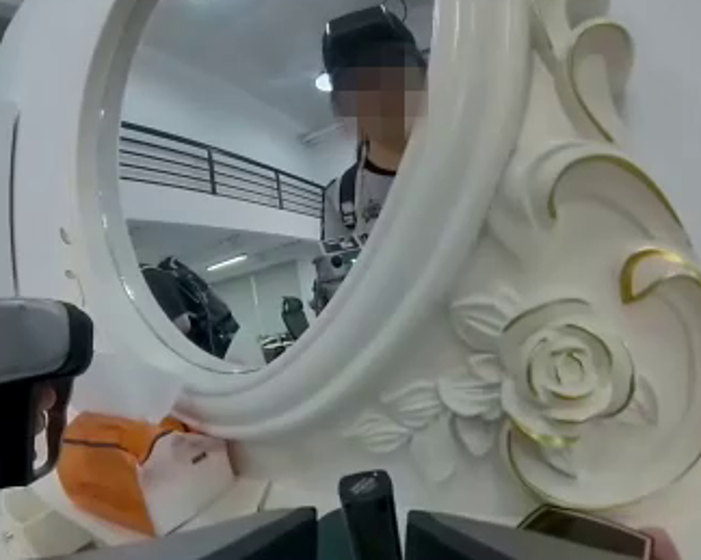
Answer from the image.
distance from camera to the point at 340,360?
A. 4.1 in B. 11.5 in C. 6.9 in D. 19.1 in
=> C
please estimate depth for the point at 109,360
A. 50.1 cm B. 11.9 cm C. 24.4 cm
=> C
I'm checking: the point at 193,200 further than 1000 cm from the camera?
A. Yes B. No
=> B
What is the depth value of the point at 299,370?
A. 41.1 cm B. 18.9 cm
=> B
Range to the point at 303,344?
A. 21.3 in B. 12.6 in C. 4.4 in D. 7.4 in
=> D
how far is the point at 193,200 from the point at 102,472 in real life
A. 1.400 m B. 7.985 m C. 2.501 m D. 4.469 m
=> D
